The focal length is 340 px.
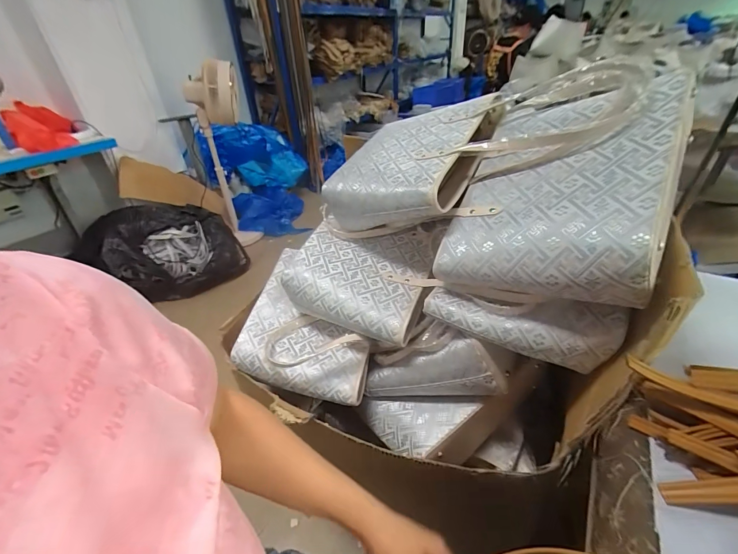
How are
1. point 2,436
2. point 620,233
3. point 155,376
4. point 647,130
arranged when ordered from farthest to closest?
point 647,130, point 620,233, point 155,376, point 2,436

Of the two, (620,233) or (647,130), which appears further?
(647,130)

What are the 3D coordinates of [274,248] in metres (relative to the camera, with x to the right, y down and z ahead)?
(-0.602, -0.185, 2.159)

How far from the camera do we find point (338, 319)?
2.016 ft

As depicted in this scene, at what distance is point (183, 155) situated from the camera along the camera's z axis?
2.19 meters

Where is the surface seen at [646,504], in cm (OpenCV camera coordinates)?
(25.3, 20.7, 30.9)

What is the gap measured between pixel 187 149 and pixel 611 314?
2434 mm

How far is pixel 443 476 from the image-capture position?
1.694 feet

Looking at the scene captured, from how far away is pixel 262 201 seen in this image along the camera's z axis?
2.28 metres

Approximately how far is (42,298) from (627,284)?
0.49 meters

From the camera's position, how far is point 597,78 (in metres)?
0.51

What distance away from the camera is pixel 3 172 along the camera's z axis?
1490 millimetres

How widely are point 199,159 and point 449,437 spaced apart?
2.24 meters

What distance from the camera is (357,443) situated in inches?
21.38

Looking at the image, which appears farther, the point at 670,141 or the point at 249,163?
the point at 249,163

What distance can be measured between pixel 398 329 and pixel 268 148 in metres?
2.34

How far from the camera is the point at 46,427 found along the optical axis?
0.14 metres

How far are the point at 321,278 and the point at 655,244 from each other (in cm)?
48.2

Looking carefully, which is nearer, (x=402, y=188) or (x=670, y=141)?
(x=670, y=141)

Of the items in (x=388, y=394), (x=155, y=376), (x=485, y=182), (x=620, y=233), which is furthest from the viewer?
(x=388, y=394)

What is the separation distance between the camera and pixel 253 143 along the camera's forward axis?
8.017 ft

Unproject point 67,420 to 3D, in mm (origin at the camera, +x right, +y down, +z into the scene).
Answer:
(-137, 65, 154)

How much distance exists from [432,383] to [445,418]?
6.0 cm
